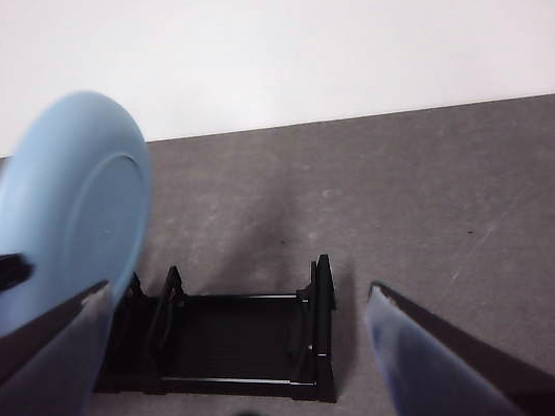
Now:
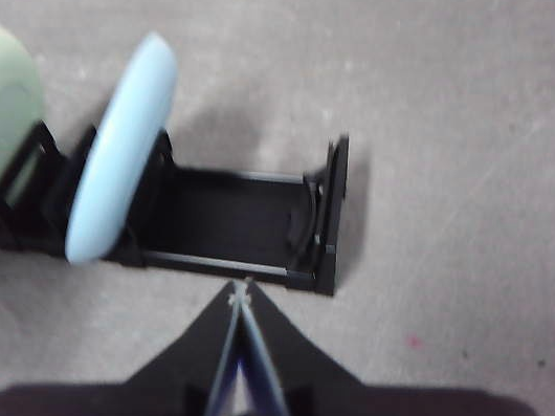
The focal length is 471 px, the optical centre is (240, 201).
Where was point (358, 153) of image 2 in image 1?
[342, 267]
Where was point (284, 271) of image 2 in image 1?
[288, 383]
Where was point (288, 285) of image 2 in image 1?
[294, 396]
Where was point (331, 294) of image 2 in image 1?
[333, 400]
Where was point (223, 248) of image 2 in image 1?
[233, 367]
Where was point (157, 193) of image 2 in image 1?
[171, 322]
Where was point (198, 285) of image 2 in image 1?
[213, 405]
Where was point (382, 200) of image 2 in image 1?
[368, 307]
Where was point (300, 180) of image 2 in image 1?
[293, 296]
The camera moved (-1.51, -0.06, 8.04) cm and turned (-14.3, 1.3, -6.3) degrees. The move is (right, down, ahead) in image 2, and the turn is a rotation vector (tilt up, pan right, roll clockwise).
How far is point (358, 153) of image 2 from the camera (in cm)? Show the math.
Same point in image 1: (342, 267)
Lens distortion: small
With the camera's turn undone = (342, 267) rotated by (14.3, -1.3, 6.3) degrees = (329, 159)
Parallax in x = 329 - 358 = -29 px
Pixels from centre = 329 - 240 = 89 px
Depth = (focal length * move right - pixels from centre * move ahead) / parallax = (471 * (-1.51) - 89 * 8.04) / (-29) = (-711.21 - 715.56) / (-29) = -1426.77 / (-29) = 49.2 cm
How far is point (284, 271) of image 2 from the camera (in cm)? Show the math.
Same point in image 1: (288, 383)
Lens distortion: small
With the camera's turn undone = (288, 383) rotated by (14.3, -1.3, 6.3) degrees = (262, 261)
Parallax in x = 262 - 284 = -22 px
Pixels from centre = 262 - 240 = 22 px
Depth = (focal length * move right - pixels from centre * move ahead) / parallax = (471 * (-1.51) - 22 * 8.04) / (-22) = (-711.21 - 176.88) / (-22) = -888.09 / (-22) = 40.4 cm
